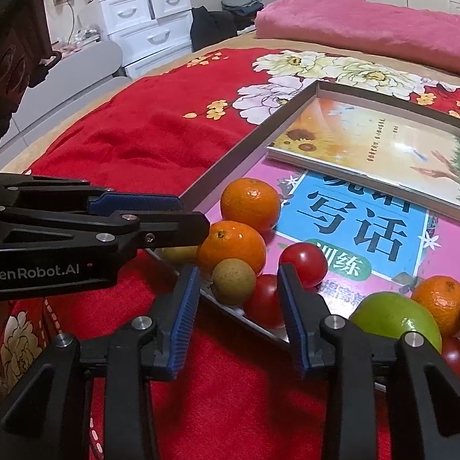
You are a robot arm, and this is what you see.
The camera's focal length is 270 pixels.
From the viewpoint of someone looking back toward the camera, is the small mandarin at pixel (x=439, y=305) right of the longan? No.
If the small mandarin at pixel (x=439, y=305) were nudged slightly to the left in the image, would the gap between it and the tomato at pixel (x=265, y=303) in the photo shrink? Yes.
